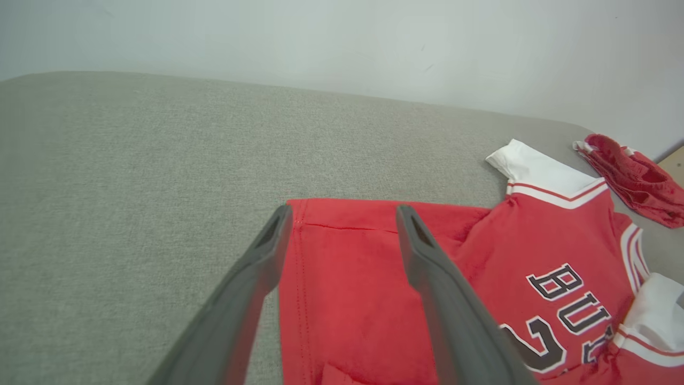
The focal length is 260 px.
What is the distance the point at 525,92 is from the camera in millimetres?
631

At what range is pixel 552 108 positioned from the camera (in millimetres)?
691

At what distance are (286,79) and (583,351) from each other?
1.776 ft

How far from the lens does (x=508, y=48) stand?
0.533 m

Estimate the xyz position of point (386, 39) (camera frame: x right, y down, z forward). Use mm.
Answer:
(87, -267, 474)

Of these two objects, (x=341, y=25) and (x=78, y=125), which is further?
(x=341, y=25)

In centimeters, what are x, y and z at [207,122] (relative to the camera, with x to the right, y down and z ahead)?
(-13.4, -6.3, 26.2)

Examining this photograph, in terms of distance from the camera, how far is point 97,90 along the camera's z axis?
26.7 centimetres

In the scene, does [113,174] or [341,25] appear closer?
[113,174]

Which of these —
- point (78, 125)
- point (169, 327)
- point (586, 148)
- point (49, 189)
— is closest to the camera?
point (169, 327)

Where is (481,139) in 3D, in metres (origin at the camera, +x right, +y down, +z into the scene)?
(0.200, -0.064, 0.363)

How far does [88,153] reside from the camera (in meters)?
0.211

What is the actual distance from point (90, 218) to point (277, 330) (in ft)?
0.506

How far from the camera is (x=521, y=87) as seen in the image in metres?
0.617

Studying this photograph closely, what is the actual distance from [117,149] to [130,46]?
30.4 centimetres

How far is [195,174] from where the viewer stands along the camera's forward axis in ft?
0.714

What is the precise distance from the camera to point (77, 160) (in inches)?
8.09

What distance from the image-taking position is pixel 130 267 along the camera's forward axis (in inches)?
6.46

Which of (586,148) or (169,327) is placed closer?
(169,327)

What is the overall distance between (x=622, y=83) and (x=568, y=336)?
84.9cm

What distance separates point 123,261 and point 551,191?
41.2 cm

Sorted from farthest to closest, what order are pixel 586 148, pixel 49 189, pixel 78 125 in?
pixel 586 148 > pixel 78 125 > pixel 49 189

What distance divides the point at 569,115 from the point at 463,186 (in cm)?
72.4
